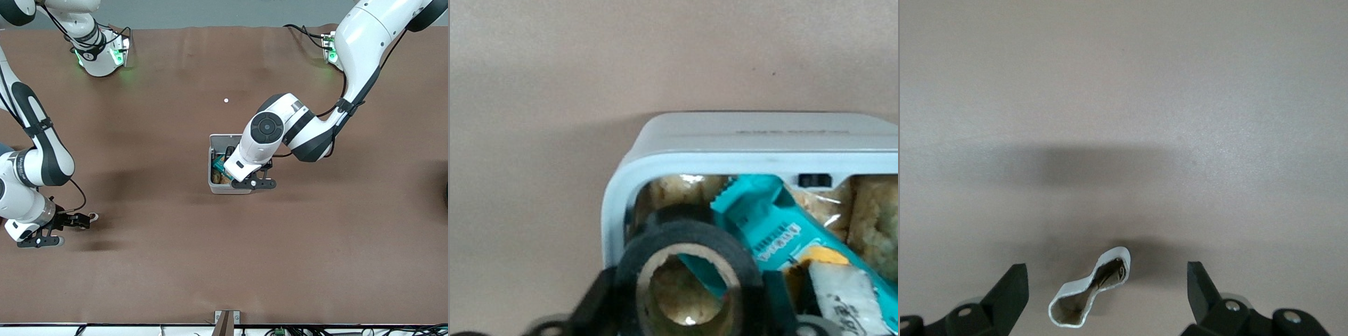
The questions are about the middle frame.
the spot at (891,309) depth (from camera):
6.9 inches
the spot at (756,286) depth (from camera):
5.5 inches
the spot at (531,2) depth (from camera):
9.6 inches
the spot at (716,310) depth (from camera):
7.0 inches
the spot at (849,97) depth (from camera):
10.0 inches
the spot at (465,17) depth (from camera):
9.8 inches
